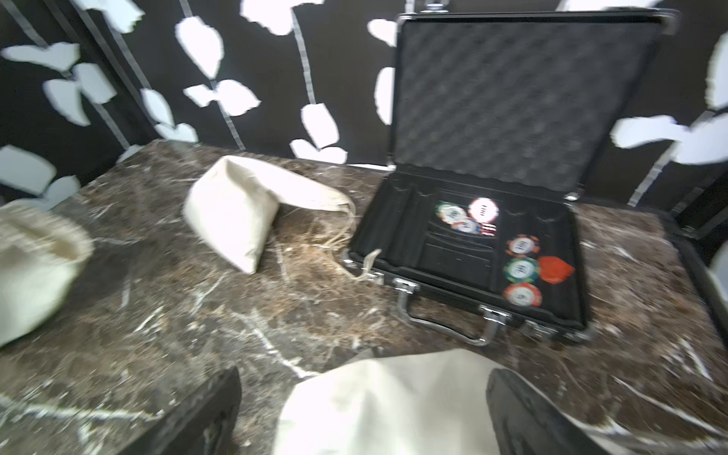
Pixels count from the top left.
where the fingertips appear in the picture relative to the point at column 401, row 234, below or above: Below
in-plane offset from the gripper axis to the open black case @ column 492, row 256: Right by 18.5 cm, down by 10.1 cm
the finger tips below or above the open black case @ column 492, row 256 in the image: Below
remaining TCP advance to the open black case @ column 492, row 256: 25.0 cm
